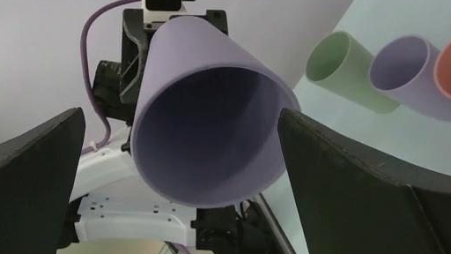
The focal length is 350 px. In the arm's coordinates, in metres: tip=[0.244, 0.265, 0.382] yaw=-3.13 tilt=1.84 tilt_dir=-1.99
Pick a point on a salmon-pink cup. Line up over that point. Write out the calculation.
Salmon-pink cup: pixel (448, 63)
Spot straight below the gripper: below the picture
Error right in the picture ~ 0.108 m
Error up in the picture ~ 0.181 m
Picture right, in the arm's axes = (cos(yaw), sin(yaw)) = (cos(-3.13), sin(-3.13)) = (-1.000, -0.012)
Picture up, in the arm's axes = (-sin(yaw), cos(yaw)) = (0.012, -1.000)
Move = error right * picture right + error up * picture up = 0.108 * (-1.000, -0.012) + 0.181 * (0.012, -1.000) = (-0.106, -0.182) m
New position = tip + move = (0.244, 0.265) + (-0.106, -0.182) = (0.138, 0.083) m
Distance to move = sqrt((-0.106)**2 + (-0.182)**2) = 0.211 m
Lined up already (within 0.02 m)? 0.211 >= 0.02, so no
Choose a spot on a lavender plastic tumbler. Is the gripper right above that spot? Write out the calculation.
Lavender plastic tumbler: pixel (402, 69)
Spot straight below the gripper: below the picture
Error right in the picture ~ 0.084 m
Error up in the picture ~ 0.285 m
Picture right, in the arm's axes = (cos(yaw), sin(yaw)) = (cos(-3.13), sin(-3.13)) = (-1.000, -0.012)
Picture up, in the arm's axes = (-sin(yaw), cos(yaw)) = (0.012, -1.000)
Move = error right * picture right + error up * picture up = 0.084 * (-1.000, -0.012) + 0.285 * (0.012, -1.000) = (-0.081, -0.286) m
New position = tip + move = (0.244, 0.265) + (-0.081, -0.286) = (0.163, -0.021) m
Distance to move = sqrt((-0.081)**2 + (-0.286)**2) = 0.297 m
Lined up (within 0.02 m)? 0.297 >= 0.02, so no
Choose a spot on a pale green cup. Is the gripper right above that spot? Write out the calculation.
Pale green cup: pixel (347, 56)
Spot straight below the gripper: below the picture
Error right in the picture ~ 0.058 m
Error up in the picture ~ 0.302 m
Picture right, in the arm's axes = (cos(yaw), sin(yaw)) = (cos(-3.13), sin(-3.13)) = (-1.000, -0.012)
Picture up, in the arm's axes = (-sin(yaw), cos(yaw)) = (0.012, -1.000)
Move = error right * picture right + error up * picture up = 0.058 * (-1.000, -0.012) + 0.302 * (0.012, -1.000) = (-0.054, -0.303) m
New position = tip + move = (0.244, 0.265) + (-0.054, -0.303) = (0.190, -0.038) m
Distance to move = sqrt((-0.054)**2 + (-0.303)**2) = 0.308 m
Lined up (within 0.02 m)? 0.308 >= 0.02, so no
